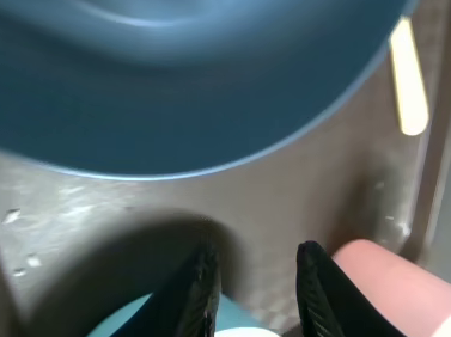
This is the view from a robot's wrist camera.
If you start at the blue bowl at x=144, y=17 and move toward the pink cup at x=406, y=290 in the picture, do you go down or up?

Down.

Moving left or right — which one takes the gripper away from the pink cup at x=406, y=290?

Left.

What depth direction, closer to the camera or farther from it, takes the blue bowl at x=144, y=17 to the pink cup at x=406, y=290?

Farther.

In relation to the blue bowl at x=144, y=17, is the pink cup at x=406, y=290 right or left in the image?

Right.

